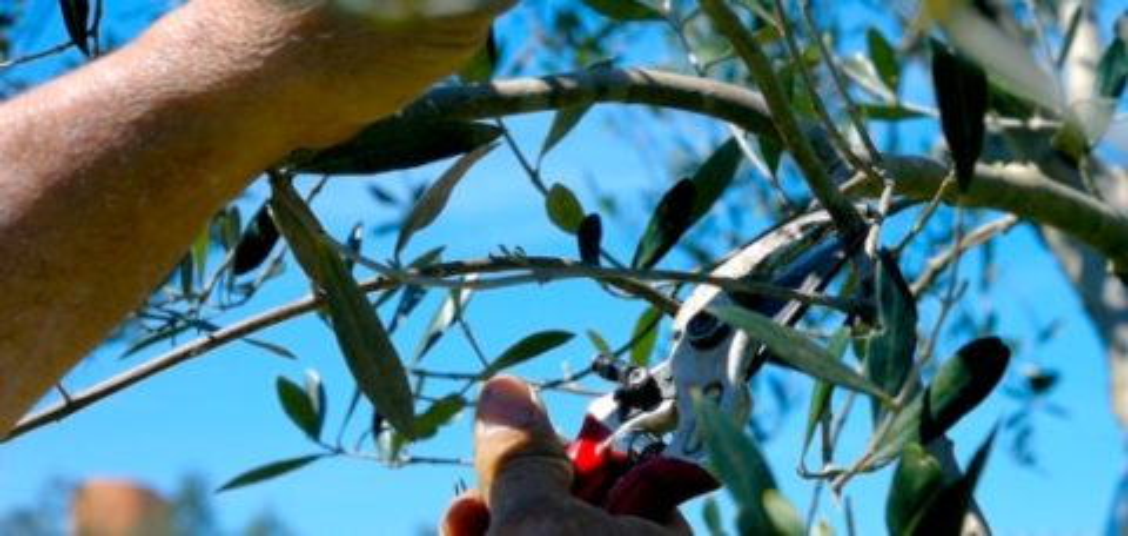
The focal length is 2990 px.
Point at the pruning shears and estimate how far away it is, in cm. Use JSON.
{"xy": [699, 360], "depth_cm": 74.1}
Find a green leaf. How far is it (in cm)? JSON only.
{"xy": [346, 311], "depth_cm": 75.8}
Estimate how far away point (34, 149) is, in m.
0.65
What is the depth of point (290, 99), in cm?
64.2
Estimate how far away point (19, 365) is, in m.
0.65
